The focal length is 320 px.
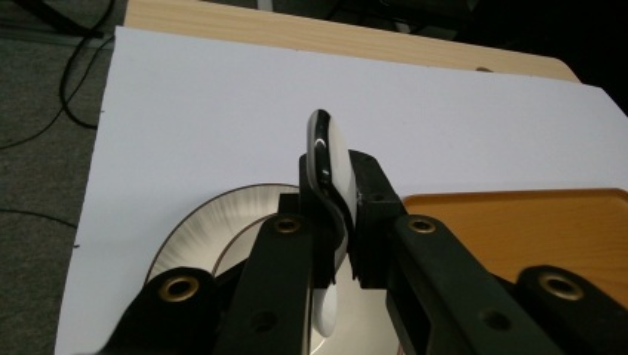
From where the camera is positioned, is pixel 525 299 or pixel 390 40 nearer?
pixel 525 299

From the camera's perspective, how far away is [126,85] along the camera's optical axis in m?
0.301

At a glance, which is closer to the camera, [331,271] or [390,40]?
[331,271]

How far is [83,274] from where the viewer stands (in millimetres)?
220

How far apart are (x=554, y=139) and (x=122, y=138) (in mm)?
549

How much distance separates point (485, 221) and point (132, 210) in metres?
0.337

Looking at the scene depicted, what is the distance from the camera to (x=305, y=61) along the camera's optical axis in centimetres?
38.8

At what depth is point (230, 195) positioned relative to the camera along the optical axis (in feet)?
0.809

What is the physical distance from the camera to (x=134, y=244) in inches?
9.40

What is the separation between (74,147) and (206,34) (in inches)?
30.61

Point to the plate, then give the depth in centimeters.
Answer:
(215,215), 24.4 centimeters

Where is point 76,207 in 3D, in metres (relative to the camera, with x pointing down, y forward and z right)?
(0.079, 0.841, -0.627)

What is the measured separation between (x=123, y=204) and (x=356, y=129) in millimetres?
235

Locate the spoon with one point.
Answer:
(332,157)

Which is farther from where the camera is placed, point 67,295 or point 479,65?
point 479,65

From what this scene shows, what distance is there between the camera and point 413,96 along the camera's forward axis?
416 mm

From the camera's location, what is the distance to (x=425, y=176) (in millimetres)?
351

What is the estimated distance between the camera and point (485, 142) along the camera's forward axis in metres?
0.412

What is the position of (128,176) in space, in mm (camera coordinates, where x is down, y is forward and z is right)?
(-1, 262, -152)
